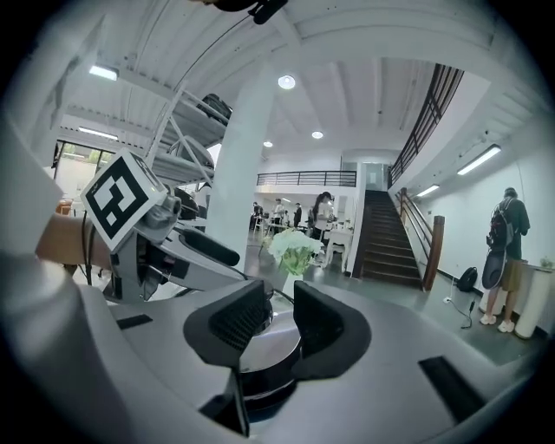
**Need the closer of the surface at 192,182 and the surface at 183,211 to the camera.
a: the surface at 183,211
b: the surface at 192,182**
a

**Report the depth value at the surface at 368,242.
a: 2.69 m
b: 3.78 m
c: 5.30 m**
a

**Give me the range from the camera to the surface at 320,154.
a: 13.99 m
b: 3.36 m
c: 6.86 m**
c

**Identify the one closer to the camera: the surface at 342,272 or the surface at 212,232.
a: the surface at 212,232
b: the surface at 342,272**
a

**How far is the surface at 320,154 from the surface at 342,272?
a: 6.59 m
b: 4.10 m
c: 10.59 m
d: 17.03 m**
a

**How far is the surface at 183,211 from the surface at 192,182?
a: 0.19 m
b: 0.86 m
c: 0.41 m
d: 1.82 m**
b

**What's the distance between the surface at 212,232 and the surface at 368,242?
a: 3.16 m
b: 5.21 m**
a

